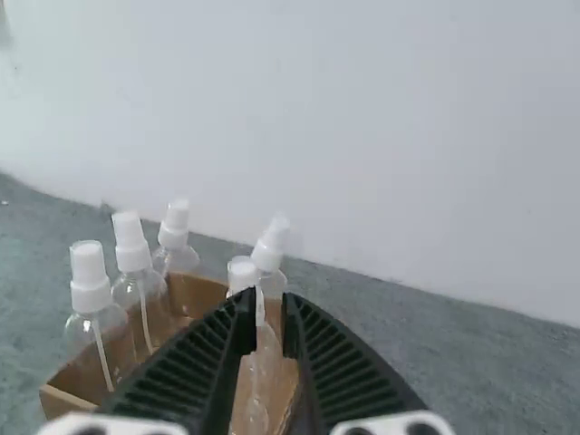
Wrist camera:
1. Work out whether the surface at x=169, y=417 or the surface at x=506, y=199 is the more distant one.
The surface at x=506, y=199.
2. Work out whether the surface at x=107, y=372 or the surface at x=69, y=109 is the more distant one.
The surface at x=69, y=109.
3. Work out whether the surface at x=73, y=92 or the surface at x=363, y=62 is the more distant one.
The surface at x=73, y=92.
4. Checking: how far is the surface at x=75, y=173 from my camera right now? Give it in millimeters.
623 millimeters.
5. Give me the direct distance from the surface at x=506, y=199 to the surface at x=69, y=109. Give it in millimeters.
577 millimeters.
